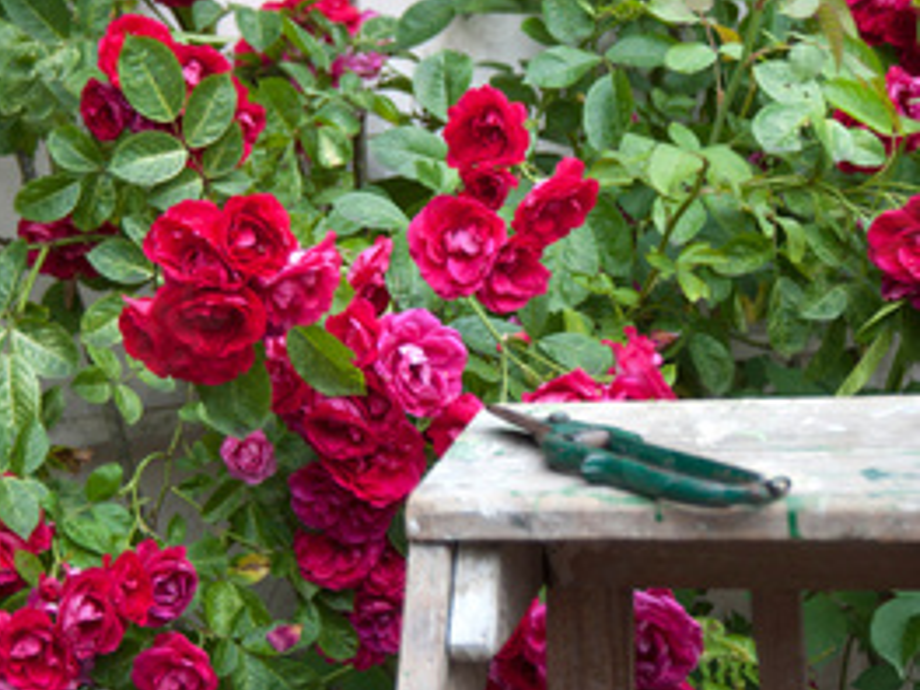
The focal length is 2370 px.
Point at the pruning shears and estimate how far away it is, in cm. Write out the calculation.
Pixel: (641, 464)
Edges: (487, 408), (781, 495)
Size in pixels = √((781 - 487)² + (495 - 408)²) = 307 px
Physical size ≈ 16.2 cm
Depth = focal length · physical size / size in pixels = 2370 · 16.2 / 307 = 125.1 cm
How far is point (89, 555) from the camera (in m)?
1.693
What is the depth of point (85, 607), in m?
1.623
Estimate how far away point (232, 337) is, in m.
1.499
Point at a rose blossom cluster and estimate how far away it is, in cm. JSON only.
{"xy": [89, 632], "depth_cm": 162.8}
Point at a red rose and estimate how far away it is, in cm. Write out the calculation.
Pixel: (194, 330)
Edges: (120, 330), (264, 330)
Size in pixels = 264 - 120 = 144 px
Physical size ≈ 9.1 cm
Depth = focal length · physical size / size in pixels = 2370 · 9.1 / 144 = 149.8 cm
